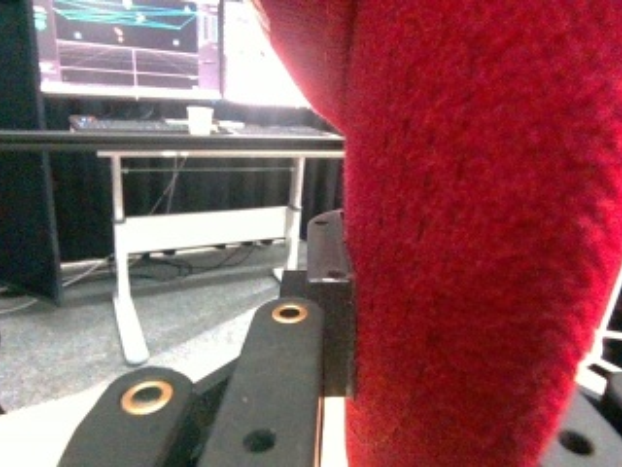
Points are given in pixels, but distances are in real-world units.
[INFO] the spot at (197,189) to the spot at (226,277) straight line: 0.47 m.
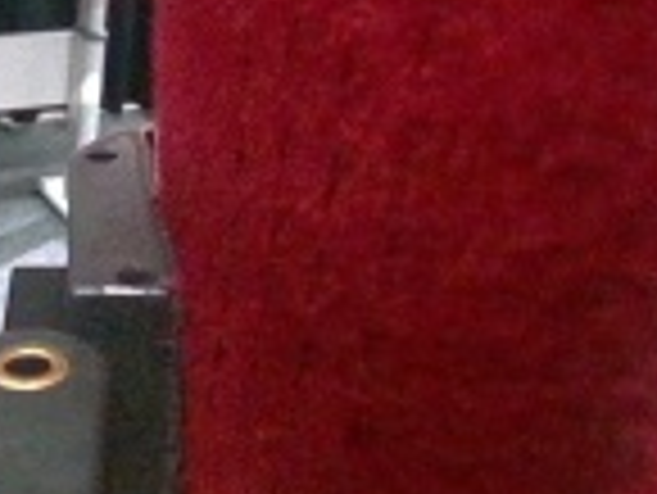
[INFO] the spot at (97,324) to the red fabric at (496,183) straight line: 0.04 m.
